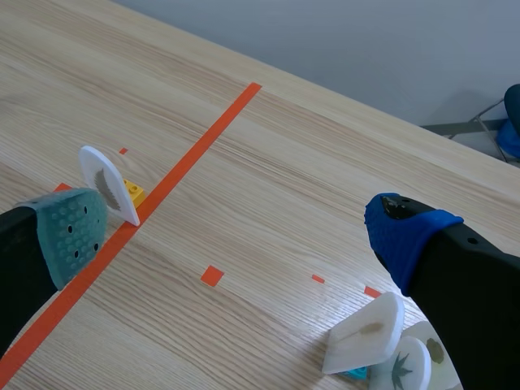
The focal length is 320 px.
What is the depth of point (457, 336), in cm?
7.8
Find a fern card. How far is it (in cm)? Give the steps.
Position in the image: (105, 181)
Edge pixels: (78, 151), (137, 213)
Size in the image = sqrt((137 - 78)^2 + (213 - 151)^2) = 86 px
Physical size: about 8.9 cm
Distance = focal length * physical size / size in the image = 320 * 8.9 / 86 = 33.1 cm
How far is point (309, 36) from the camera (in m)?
1.039
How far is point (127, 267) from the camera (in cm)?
34.7
